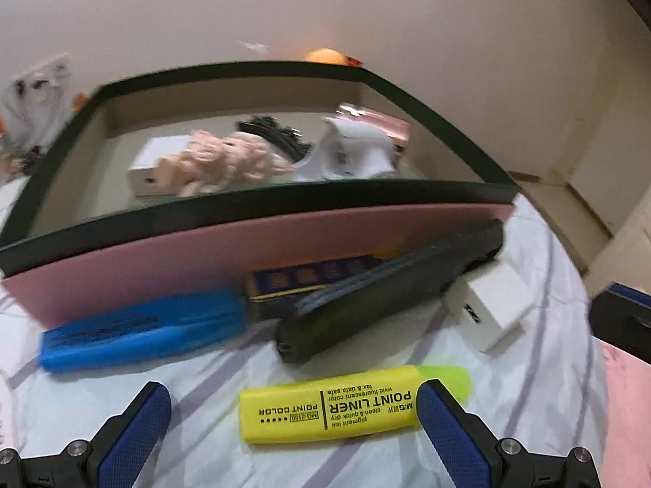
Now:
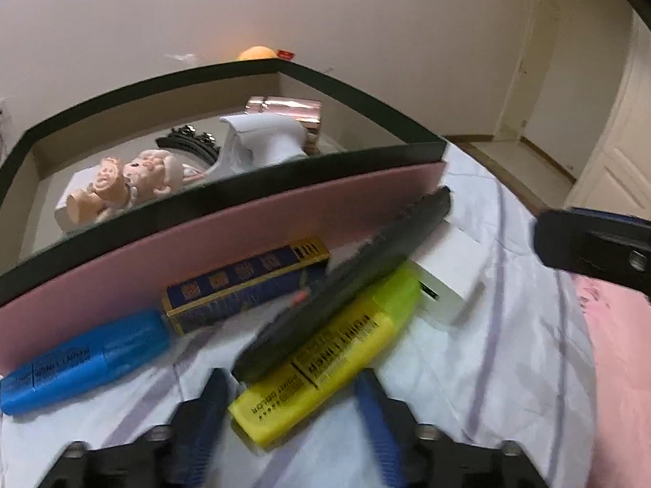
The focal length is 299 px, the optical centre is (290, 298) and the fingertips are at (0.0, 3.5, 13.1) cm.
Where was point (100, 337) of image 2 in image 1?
[171, 308]
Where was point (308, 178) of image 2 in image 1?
[402, 197]
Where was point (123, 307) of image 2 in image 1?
[204, 283]
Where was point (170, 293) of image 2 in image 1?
[256, 279]
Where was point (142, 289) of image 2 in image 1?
[223, 270]
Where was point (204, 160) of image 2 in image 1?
[288, 153]
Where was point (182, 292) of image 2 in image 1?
[269, 280]
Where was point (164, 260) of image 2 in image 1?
[254, 246]
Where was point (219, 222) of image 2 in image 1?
[316, 221]
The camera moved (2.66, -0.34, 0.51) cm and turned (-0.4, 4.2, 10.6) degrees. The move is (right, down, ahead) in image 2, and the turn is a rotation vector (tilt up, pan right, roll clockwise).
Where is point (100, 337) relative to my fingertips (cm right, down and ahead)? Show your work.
In image 1: (171, 308)
Lens distortion: too large to triangulate
Depth: about 11.4 cm
Right of the camera: about -8.5 cm
Down from the camera: about 1.7 cm
From the fingertips = (right, down, depth) - fingertips = (-8.5, 1.7, 11.4) - (0.0, 3.5, 13.1) = (-8.5, -1.8, -1.7) cm
Between the fingers? no
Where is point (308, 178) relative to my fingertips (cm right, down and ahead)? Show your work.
In image 1: (402, 197)
Lens distortion: too large to triangulate
Depth: about 11.7 cm
Right of the camera: about 0.7 cm
Down from the camera: about -5.0 cm
From the fingertips = (right, down, depth) - fingertips = (0.7, -5.0, 11.7) - (0.0, 3.5, 13.1) = (0.7, -8.5, -1.4) cm
Between the fingers? no
